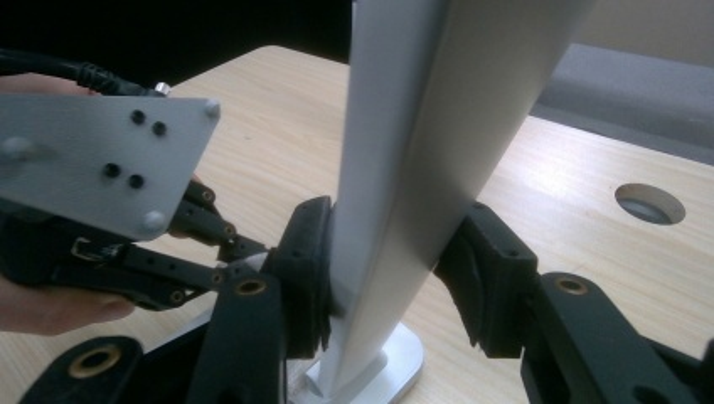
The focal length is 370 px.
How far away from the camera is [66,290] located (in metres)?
0.147

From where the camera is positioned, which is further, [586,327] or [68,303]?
[68,303]

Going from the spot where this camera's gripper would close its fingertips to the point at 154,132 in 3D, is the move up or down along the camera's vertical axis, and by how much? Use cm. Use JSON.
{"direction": "up", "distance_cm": 3.0}

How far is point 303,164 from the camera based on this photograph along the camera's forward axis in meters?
0.362

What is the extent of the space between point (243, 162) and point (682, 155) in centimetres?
165.8

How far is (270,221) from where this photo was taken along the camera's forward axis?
1.014ft

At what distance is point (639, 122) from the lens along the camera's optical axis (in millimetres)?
1529

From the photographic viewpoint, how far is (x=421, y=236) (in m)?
0.073

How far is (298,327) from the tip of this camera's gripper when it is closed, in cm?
4.7

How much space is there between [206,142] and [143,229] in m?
0.037

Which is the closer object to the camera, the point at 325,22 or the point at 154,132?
the point at 154,132

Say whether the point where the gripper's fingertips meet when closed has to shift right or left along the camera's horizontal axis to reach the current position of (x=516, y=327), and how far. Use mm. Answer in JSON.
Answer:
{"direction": "right", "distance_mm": 24}

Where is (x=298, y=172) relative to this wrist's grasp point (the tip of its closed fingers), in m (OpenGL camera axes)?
(-0.064, 0.035, -0.242)

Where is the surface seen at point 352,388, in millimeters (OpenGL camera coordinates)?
(-2, -95, -187)

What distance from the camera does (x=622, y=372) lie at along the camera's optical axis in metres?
0.050

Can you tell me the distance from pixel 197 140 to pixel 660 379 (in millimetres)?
137

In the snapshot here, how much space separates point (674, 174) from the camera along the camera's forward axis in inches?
12.98

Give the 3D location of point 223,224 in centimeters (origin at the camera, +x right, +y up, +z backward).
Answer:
(-7.5, -1.3, -20.7)

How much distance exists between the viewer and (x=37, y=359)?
0.759 feet

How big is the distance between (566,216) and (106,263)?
1.026 ft

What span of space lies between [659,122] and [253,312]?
1978mm

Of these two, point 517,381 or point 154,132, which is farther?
point 517,381

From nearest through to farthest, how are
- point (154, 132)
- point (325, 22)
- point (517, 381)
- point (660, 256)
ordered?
point (154, 132)
point (517, 381)
point (660, 256)
point (325, 22)

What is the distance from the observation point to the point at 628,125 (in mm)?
1512

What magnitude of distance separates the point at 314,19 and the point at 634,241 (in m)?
1.330

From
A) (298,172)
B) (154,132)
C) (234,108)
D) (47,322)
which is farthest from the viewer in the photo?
(234,108)

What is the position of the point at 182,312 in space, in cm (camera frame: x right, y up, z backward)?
(-11.9, -7.5, -25.0)
